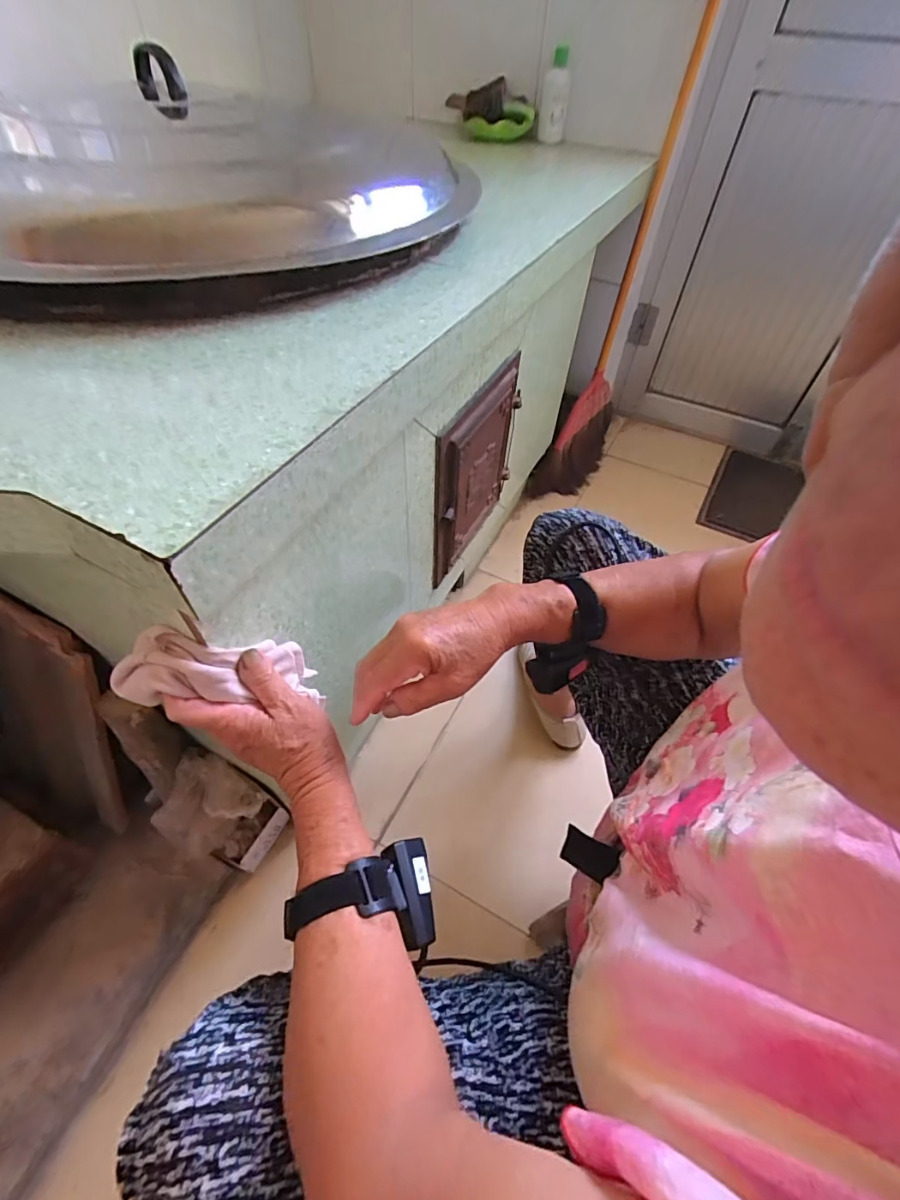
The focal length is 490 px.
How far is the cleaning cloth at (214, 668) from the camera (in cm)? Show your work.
Opposite edges: (110, 679), (316, 672)
Real size ≈ 16.0 cm
Apparent size = √((316 - 110)² + (679 - 672)²) = 206 px
Depth = focal length · real size / apparent size = 490 · 16.0 / 206 = 38.1 cm
